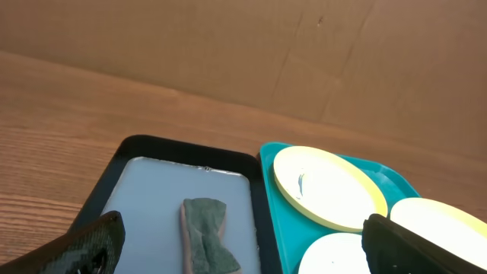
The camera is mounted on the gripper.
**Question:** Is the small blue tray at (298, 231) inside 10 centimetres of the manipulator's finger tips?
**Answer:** No.

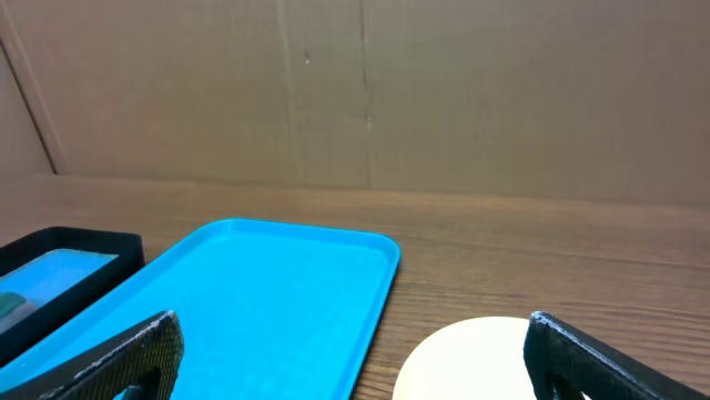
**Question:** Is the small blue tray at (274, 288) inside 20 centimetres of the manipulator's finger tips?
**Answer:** No.

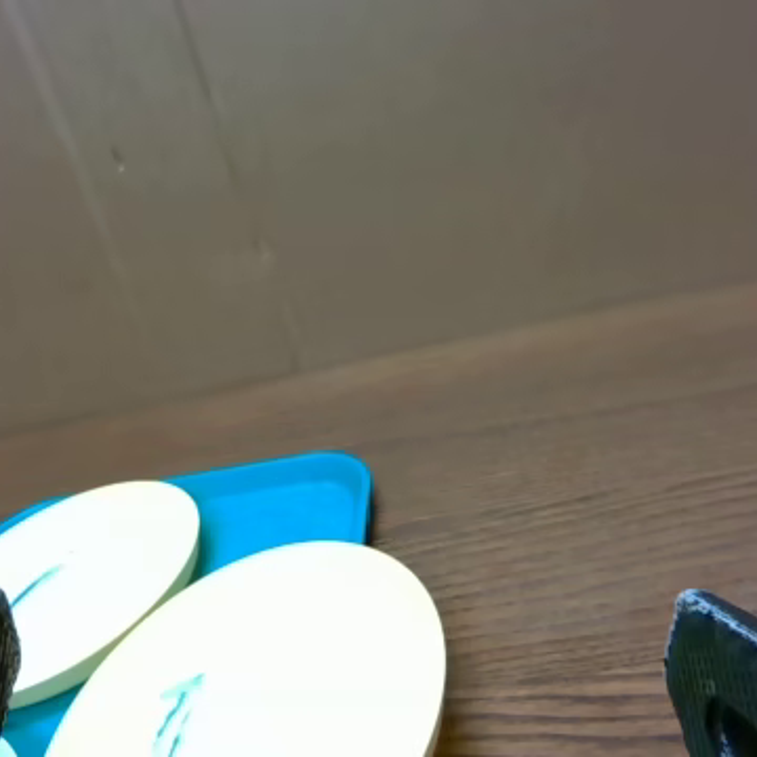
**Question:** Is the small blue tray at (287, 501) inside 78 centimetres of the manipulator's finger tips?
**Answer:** Yes.

